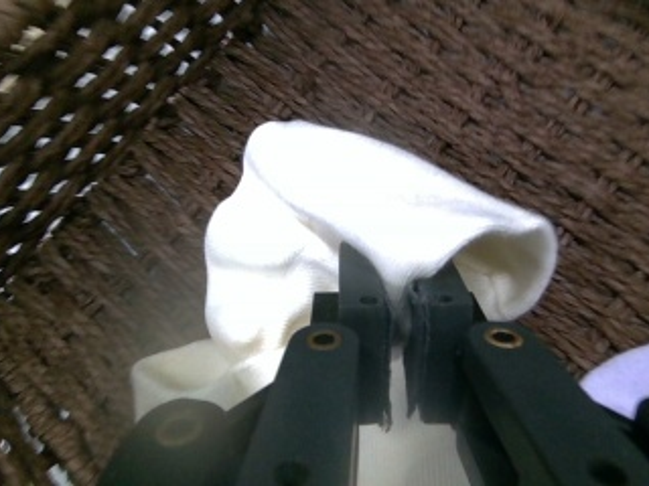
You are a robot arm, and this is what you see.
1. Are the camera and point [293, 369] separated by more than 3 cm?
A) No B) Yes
B) Yes
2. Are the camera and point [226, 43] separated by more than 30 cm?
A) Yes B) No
B) No
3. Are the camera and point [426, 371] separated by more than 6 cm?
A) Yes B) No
A) Yes
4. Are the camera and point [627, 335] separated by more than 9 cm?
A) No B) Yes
B) Yes
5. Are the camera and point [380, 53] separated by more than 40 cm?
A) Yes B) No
B) No
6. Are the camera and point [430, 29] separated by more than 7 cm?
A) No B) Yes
B) Yes
